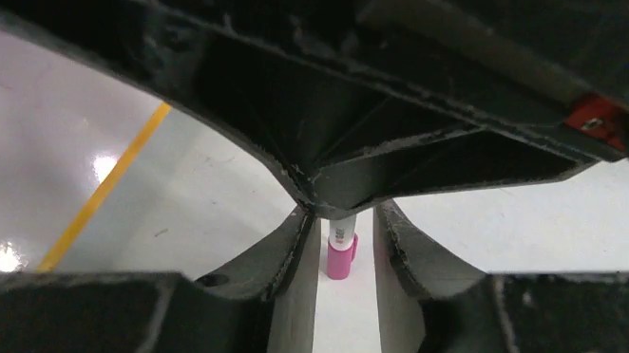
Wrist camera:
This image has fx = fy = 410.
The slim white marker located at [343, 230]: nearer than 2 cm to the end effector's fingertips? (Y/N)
Y
